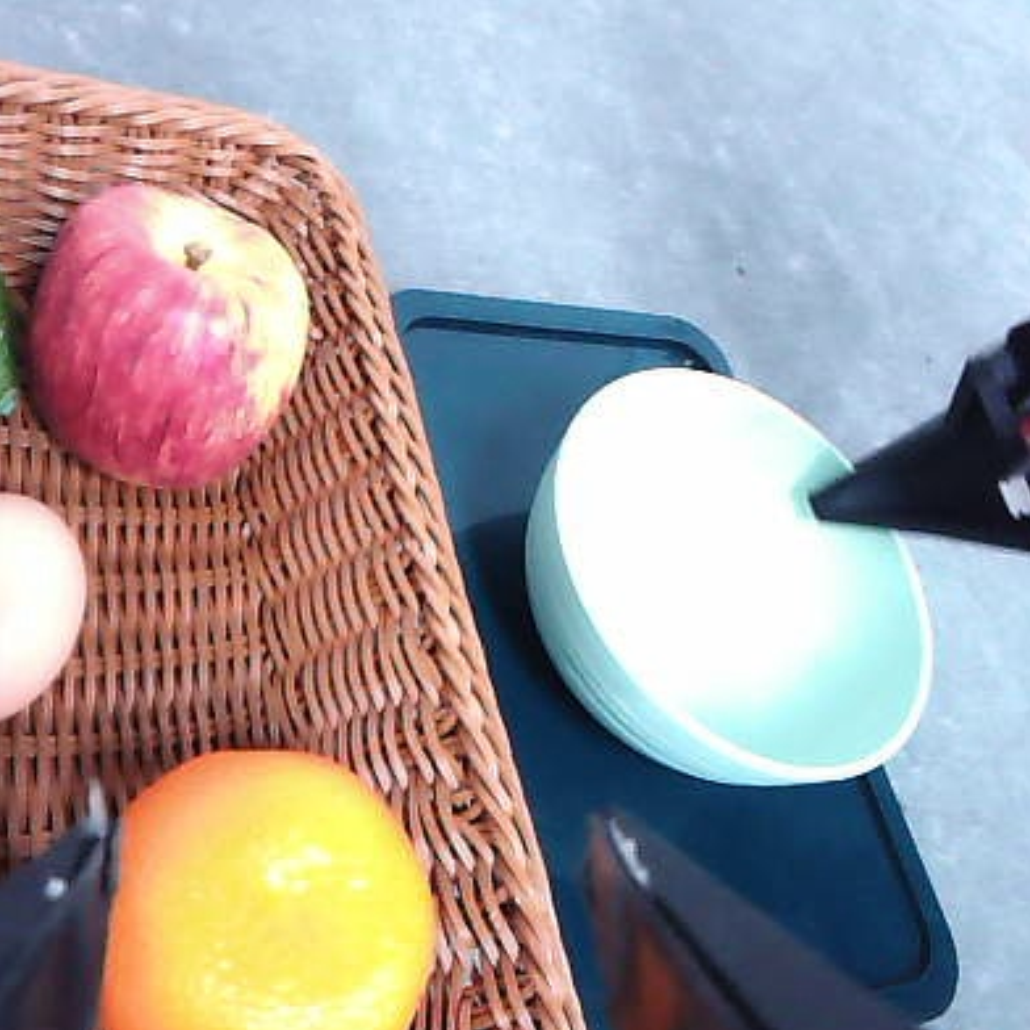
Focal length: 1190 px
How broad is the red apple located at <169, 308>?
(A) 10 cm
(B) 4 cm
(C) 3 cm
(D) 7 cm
D
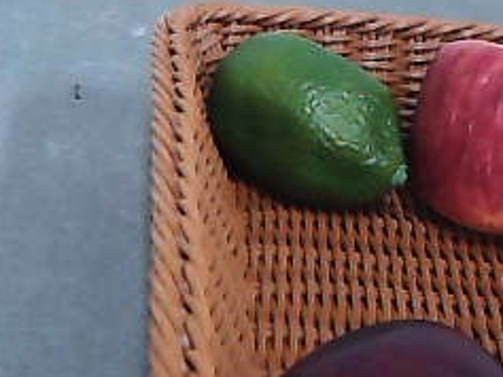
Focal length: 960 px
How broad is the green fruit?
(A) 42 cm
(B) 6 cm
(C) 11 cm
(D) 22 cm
B
